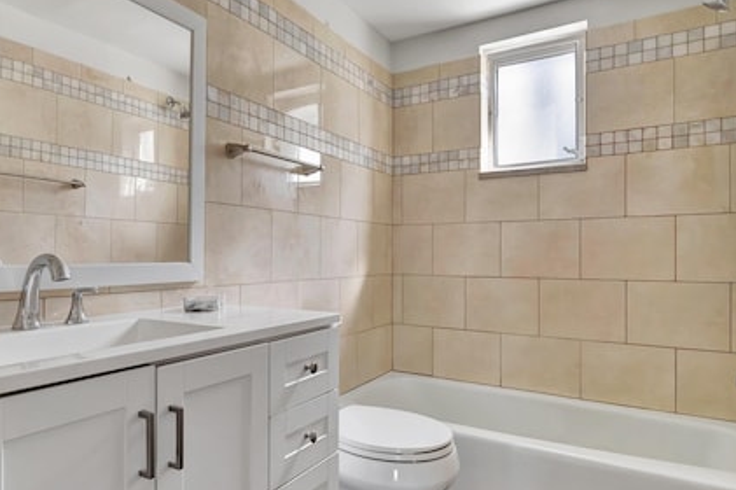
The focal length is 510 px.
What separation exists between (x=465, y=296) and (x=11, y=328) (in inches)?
88.7

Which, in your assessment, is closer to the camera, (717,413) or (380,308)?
(717,413)

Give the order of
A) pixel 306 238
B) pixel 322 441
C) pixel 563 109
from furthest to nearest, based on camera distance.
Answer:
1. pixel 563 109
2. pixel 306 238
3. pixel 322 441

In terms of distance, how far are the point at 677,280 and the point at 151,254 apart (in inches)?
89.4

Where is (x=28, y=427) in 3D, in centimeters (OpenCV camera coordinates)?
(-54, 29, 74)

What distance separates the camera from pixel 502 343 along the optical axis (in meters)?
2.80

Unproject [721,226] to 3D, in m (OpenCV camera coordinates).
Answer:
(1.51, -0.07, 2.42)

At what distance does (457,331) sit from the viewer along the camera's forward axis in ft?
9.56

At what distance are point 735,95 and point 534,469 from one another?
1.80 m

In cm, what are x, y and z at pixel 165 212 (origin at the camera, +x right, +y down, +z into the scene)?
(-66, -10, 158)

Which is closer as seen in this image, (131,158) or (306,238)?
(131,158)

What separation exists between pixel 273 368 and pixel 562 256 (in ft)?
6.15

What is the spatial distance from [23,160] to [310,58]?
144 centimetres

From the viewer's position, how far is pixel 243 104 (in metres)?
1.93

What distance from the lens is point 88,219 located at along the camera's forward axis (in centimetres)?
136

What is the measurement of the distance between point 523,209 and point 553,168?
24 centimetres

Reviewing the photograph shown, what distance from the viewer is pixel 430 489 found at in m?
1.71

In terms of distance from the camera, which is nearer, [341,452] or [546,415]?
[341,452]

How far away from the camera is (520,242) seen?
2.78 meters

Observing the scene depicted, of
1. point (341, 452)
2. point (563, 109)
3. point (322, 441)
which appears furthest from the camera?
point (563, 109)

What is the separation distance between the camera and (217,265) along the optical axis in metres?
1.79

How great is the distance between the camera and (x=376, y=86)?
2963mm

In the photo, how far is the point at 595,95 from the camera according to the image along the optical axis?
8.77ft
